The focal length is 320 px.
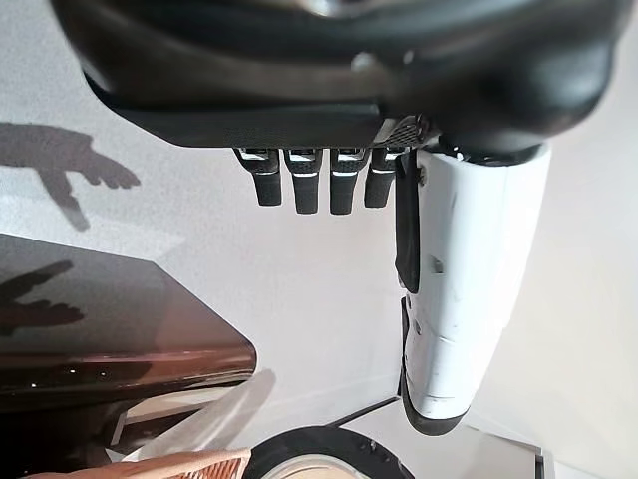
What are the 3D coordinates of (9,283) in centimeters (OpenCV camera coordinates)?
(-33.5, 5.2, 33.1)

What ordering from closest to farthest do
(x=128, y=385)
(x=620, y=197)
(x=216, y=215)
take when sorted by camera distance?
(x=128, y=385), (x=216, y=215), (x=620, y=197)

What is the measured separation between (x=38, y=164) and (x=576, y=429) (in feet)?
5.368

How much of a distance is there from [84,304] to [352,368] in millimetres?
1076

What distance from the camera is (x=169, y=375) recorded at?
333mm

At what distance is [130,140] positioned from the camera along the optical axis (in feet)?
1.852

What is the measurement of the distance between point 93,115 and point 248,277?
1.513ft

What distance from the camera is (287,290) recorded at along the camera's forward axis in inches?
36.57

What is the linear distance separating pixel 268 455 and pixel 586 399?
44.06 inches

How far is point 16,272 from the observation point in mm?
362

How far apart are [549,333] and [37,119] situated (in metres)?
1.484

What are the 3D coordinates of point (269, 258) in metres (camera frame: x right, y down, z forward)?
(-0.160, 0.066, 0.858)

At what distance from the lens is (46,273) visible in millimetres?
389

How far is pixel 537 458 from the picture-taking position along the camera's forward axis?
114.3 cm

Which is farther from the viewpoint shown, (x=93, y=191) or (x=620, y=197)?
(x=620, y=197)

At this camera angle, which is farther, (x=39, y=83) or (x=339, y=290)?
(x=339, y=290)

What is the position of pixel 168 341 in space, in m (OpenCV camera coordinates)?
(-0.178, 0.119, 0.354)

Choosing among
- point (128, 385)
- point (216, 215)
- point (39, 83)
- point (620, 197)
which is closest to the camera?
point (128, 385)

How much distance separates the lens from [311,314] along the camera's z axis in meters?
1.026

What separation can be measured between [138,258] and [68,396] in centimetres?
38.8

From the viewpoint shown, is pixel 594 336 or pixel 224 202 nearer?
pixel 224 202

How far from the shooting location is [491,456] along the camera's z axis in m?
1.134

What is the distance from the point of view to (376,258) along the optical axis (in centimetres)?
128.8
